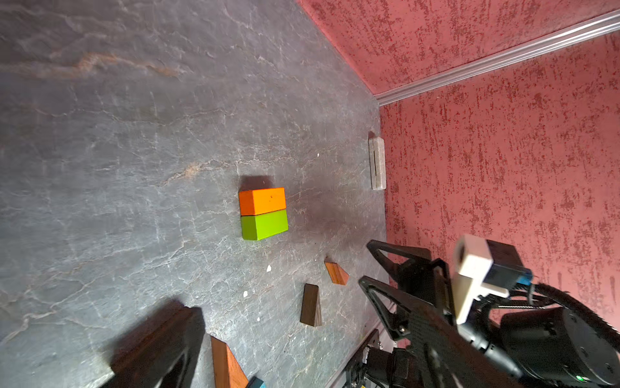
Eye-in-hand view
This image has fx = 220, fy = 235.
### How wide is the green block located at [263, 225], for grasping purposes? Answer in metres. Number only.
0.029

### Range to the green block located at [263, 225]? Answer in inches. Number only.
11.2

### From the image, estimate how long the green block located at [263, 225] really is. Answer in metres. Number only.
0.065

